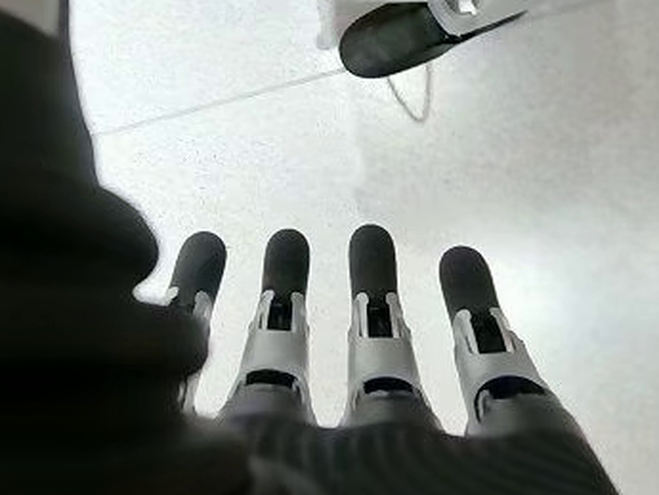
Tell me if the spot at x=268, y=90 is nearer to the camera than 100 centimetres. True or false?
true
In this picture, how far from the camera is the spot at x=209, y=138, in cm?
Close to 61.2 centimetres.
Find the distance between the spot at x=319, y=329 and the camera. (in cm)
It's 67.8 centimetres away.
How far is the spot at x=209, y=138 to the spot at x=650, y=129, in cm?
Just about 44.8 centimetres.
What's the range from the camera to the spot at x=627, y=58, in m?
Maybe 0.539 metres.
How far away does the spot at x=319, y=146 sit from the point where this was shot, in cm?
It's roughly 60.3 centimetres from the lens.
